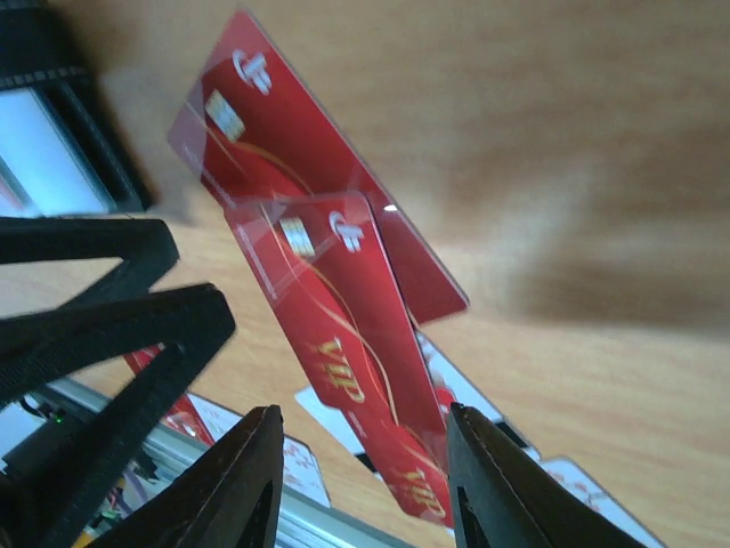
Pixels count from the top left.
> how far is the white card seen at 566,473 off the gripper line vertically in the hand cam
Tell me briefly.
Offset is 3.5 cm down.
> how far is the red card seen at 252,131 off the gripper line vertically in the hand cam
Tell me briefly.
Offset is 5.4 cm up.
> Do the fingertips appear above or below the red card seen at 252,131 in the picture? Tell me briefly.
The fingertips appear below the red card seen at 252,131 in the picture.
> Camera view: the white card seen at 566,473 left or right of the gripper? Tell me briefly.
Right for the white card seen at 566,473.
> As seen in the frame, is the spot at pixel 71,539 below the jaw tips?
Yes.
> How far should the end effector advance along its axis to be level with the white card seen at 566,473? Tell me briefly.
1.8 cm forward.
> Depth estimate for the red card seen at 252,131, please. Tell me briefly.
It's roughly 11.2 cm from the lens.
